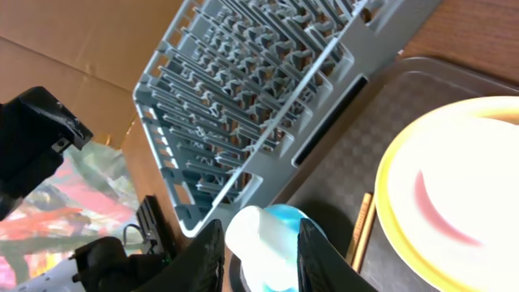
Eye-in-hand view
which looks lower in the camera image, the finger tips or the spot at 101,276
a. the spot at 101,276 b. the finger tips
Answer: a.
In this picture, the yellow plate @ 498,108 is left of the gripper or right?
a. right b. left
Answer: a.
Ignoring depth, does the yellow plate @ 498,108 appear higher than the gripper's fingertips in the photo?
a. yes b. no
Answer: a.
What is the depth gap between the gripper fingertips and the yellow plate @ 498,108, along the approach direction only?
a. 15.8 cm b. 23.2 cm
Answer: a.
